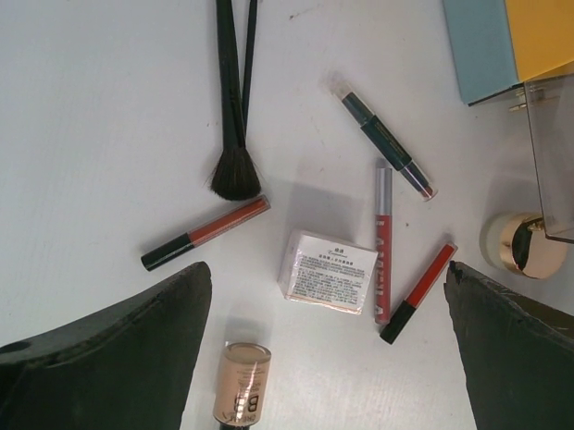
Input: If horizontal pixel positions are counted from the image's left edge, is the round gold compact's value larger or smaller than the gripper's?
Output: larger
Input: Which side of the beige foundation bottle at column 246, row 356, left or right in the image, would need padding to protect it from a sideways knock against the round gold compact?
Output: right
